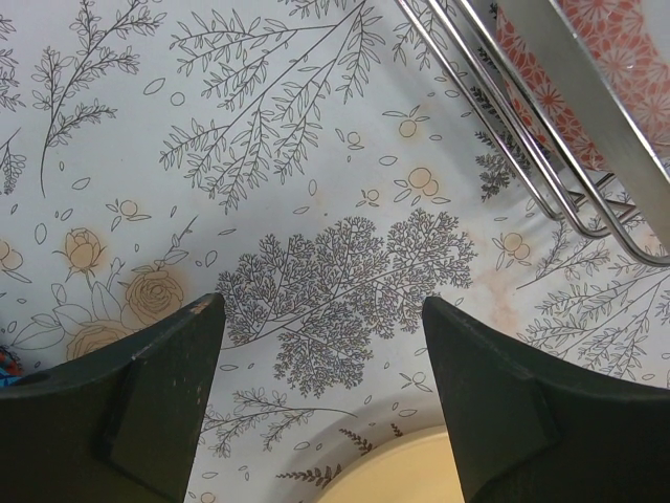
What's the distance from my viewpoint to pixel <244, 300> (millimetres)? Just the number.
203
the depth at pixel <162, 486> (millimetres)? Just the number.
96
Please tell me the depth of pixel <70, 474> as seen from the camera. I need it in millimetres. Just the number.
65
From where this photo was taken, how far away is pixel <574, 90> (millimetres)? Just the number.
94
